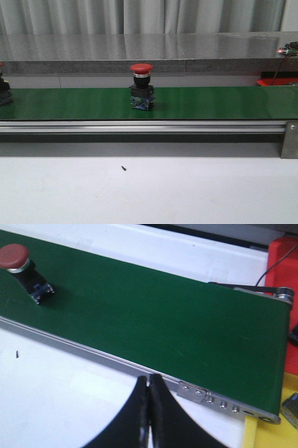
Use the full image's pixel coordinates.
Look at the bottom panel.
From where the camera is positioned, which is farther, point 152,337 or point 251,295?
point 251,295

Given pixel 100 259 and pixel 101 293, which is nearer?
pixel 101 293

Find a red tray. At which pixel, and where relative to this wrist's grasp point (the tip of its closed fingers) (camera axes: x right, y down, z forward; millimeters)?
(280, 256), offset (231, -163, 290)

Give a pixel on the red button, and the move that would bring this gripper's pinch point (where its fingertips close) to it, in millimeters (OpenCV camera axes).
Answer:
(19, 263), offset (-149, -108, 146)

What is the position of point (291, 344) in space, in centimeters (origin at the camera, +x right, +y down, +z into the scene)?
(21.9, 2.1, 35.2)

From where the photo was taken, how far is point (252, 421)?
0.919 ft

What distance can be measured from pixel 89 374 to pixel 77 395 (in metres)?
0.033

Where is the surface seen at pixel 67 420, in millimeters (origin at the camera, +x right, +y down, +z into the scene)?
(-110, 124, 320)

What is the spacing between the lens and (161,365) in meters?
0.278

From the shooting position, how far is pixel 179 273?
0.428 m

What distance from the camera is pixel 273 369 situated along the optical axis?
0.269 metres

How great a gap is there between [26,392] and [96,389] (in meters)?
0.103

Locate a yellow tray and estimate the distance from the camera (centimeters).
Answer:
(270, 434), 29.8 centimeters

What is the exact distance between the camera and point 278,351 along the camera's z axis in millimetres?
279

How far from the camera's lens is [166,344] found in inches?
11.41

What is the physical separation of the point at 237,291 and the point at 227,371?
0.116m

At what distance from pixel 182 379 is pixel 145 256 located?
0.276 meters

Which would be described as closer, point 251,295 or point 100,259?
point 251,295

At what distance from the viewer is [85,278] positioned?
0.342 metres

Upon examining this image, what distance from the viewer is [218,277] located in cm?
41.8
